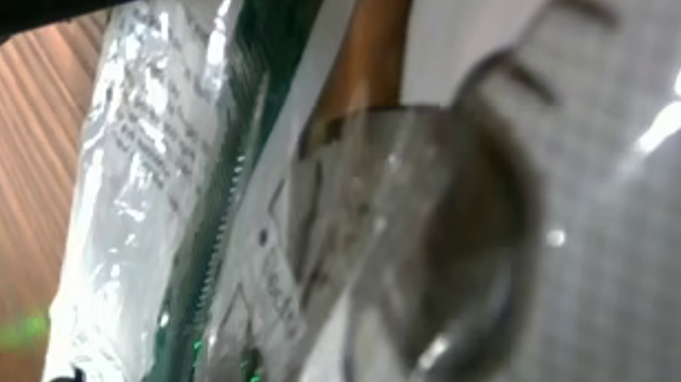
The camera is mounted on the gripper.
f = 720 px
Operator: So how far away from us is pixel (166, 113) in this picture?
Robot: 11.8 centimeters
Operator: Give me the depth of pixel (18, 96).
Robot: 19.0 centimeters
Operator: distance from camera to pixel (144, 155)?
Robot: 12.7 centimeters
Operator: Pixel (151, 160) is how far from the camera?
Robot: 12.5 centimeters
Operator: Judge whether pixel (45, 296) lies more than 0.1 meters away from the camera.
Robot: yes
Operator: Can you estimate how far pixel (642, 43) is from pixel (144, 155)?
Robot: 8.7 centimeters
